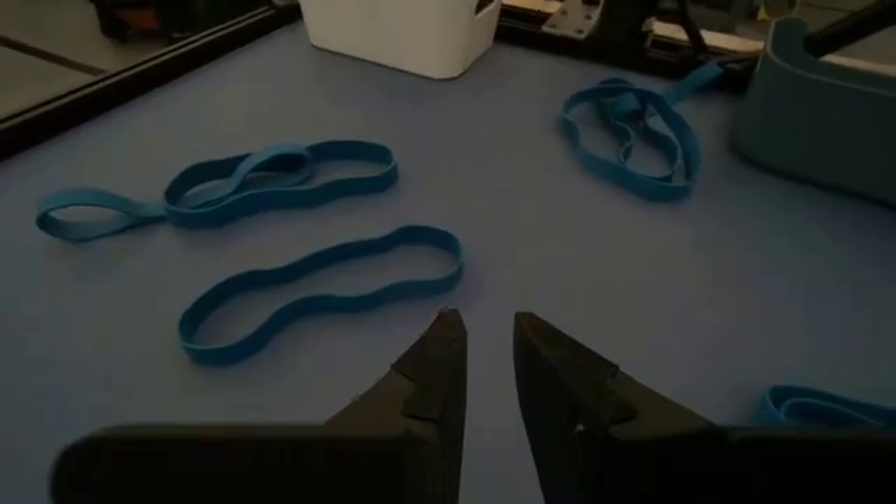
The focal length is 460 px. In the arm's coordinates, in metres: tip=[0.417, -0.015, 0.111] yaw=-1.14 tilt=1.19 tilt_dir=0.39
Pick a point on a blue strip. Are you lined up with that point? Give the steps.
Blue strip: at (412, 235)
Spot straight below the gripper: (451, 501)
Offset right in the picture ≈ -0.027 m
Offset up in the picture ≈ 0.148 m
Picture right, in the arm's axes = (cos(yaw), sin(yaw)) = (cos(-1.14), sin(-1.14)) = (0.418, -0.909)
Picture up, in the arm's axes = (-sin(yaw), cos(yaw)) = (0.909, 0.418)
Move = offset right × picture right + offset up × picture up = -0.027 × (0.418, -0.909) + 0.148 × (0.909, 0.418) = (0.123, 0.086) m
New position = tip + move = (0.417, -0.015) + (0.123, 0.086) = (0.540, 0.071) m
Length of the move = √(0.123² + 0.086²) = 0.150 m
Lined up (within 0.02 m)? 0.150 ≥ 0.02, so no
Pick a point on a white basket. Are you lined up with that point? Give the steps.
White basket: at (424, 37)
Spot straight below the gripper: (451, 501)
Offset right in the picture ≈ -0.033 m
Offset up in the picture ≈ 0.381 m
Picture right, in the arm's axes = (cos(yaw), sin(yaw)) = (cos(-1.14), sin(-1.14)) = (0.418, -0.909)
Picture up, in the arm's axes = (-sin(yaw), cos(yaw)) = (0.909, 0.418)
Move = offset right × picture right + offset up × picture up = -0.033 × (0.418, -0.909) + 0.381 × (0.909, 0.418) = (0.333, 0.189) m
New position = tip + move = (0.417, -0.015) + (0.333, 0.189) = (0.750, 0.174) m
Length of the move = √(0.333² + 0.189²) = 0.383 m
Lined up (within 0.02 m)? 0.383 ≥ 0.02, so no
